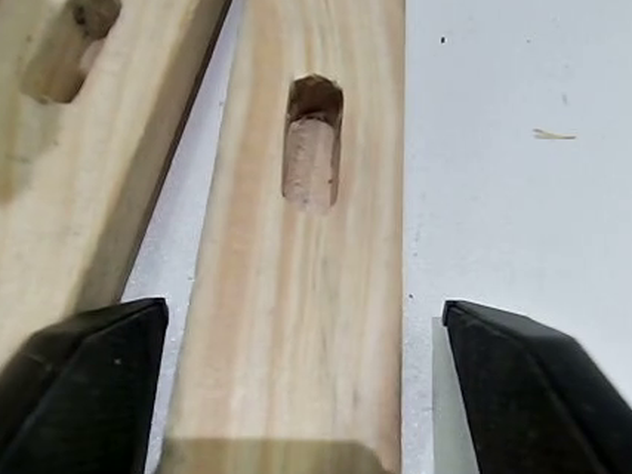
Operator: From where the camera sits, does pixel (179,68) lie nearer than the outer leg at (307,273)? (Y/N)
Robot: N.
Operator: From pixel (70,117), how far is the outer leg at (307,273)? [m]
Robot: 0.061
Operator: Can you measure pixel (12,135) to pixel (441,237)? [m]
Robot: 0.096
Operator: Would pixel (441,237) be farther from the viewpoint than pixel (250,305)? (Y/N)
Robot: Y.
